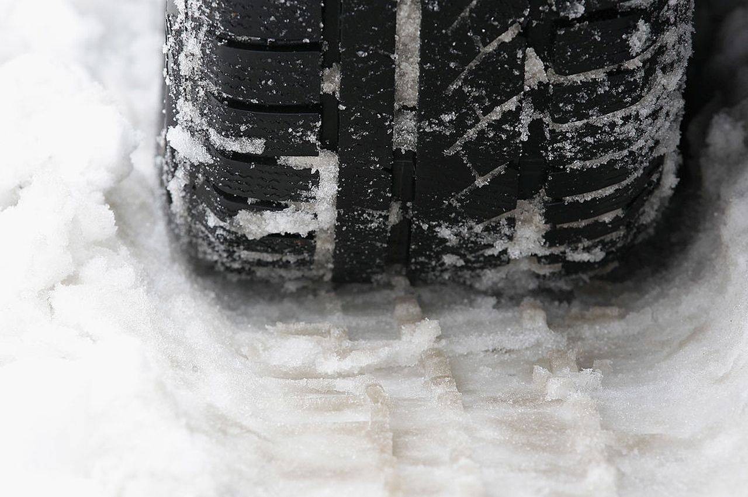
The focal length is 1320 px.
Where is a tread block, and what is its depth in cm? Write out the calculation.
Location: (605, 135)
Opposite edges: (548, 155), (671, 117)
Span in the image = √((671 − 548)² + (155 − 117)²) = 129 px
Real span ≈ 5.0 cm
Depth = focal length × real span / span in the image = 1320 × 5.0 / 129 = 51.2 cm
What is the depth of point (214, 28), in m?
0.491
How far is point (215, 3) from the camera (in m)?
0.486
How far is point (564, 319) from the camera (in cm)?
58.4
